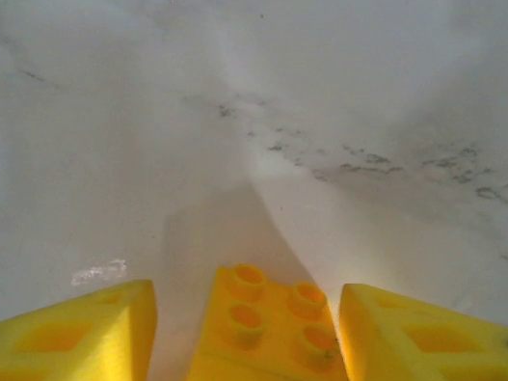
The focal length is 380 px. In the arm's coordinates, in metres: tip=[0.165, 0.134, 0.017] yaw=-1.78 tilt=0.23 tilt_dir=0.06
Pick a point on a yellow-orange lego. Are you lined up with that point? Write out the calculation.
Yellow-orange lego: pixel (266, 327)
Spot straight below the gripper: (249, 302)
Gap right in the image ≈ 0.004 m
Gap up in the image ≈ 0.000 m
Image right, in the arm's axes = (cos(yaw), sin(yaw)) = (cos(-1.78), sin(-1.78)) = (-0.208, -0.978)
Image up, in the arm's axes = (-sin(yaw), cos(yaw)) = (0.978, -0.208)
Move = gap right * image right + gap up * image up = 0.004 * (-0.208, -0.978) + 0.000 * (0.978, -0.208) = (-0.001, -0.004) m
Goal = tip + move = (0.165, 0.134) + (-0.001, -0.004) = (0.164, 0.130) m
Length of the move = sqrt((-0.001)^2 + (-0.004)^2) = 0.004 m
Lined up (within 0.02 m)? 0.004 < 0.02, so yes
